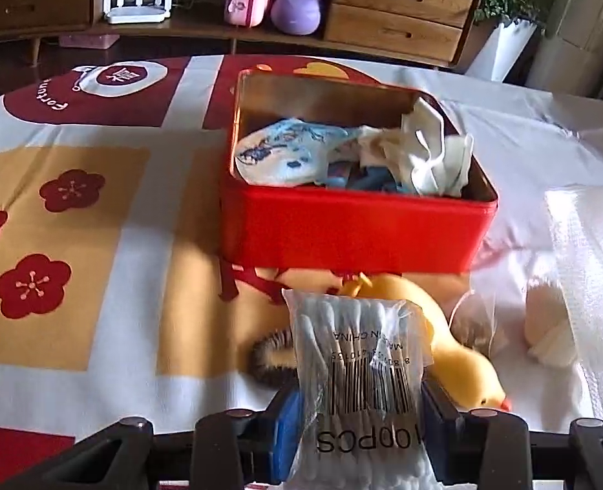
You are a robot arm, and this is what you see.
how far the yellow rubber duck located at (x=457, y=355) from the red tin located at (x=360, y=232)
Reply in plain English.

Going straight from the yellow rubber duck located at (x=457, y=355) to the red tin located at (x=360, y=232) covers 10 cm.

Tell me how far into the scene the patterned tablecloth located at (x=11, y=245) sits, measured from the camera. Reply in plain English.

From the viewpoint of this photo, the patterned tablecloth located at (x=11, y=245) is 30 cm away.

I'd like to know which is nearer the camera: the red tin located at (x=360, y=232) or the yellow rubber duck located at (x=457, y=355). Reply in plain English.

Weighing the red tin located at (x=360, y=232) against the yellow rubber duck located at (x=457, y=355) for camera distance, the nearer is the yellow rubber duck.

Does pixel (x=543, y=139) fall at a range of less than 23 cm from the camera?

No

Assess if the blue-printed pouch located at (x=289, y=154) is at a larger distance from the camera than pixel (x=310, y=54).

No

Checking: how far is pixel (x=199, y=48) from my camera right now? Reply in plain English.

Seen from the camera, pixel (x=199, y=48) lies at a depth of 175 cm.

